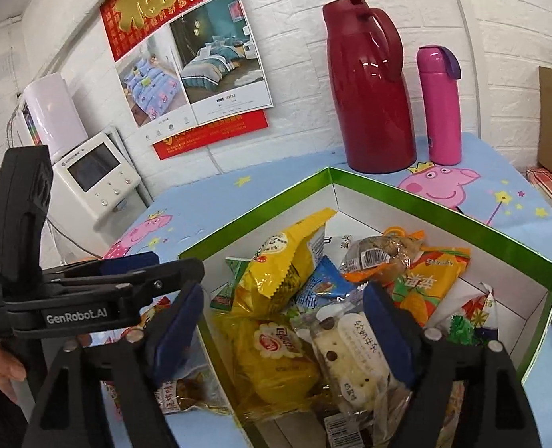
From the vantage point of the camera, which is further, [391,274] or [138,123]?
[138,123]

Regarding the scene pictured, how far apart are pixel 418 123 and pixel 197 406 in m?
0.579

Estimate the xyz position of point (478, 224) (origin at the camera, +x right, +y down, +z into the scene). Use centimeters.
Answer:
(15.4, 0.1, 14.0)

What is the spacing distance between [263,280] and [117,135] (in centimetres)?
76.1

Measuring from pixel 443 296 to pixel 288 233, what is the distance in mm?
130

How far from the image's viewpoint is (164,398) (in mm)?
154

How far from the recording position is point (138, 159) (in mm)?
680

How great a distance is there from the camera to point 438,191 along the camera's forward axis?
291 millimetres

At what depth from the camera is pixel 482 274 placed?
0.150 m

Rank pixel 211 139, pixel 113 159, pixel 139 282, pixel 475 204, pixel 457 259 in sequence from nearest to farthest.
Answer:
1. pixel 139 282
2. pixel 457 259
3. pixel 475 204
4. pixel 211 139
5. pixel 113 159

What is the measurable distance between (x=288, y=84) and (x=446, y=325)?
0.495 m

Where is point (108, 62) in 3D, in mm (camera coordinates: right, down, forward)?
(-495, -471, 473)

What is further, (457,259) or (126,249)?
(126,249)

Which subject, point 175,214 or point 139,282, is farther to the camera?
point 175,214

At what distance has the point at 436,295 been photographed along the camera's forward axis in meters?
0.147

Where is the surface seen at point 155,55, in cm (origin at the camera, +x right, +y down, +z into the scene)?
(-29.5, -40.7, 44.0)

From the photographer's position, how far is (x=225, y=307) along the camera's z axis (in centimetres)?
23.2

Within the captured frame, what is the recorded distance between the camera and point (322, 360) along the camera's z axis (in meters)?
0.131

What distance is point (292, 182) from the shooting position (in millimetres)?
454

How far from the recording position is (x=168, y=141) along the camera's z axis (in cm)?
60.3

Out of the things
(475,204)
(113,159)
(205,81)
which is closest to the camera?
(475,204)

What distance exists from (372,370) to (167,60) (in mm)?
654

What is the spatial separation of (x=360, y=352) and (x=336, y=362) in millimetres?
16
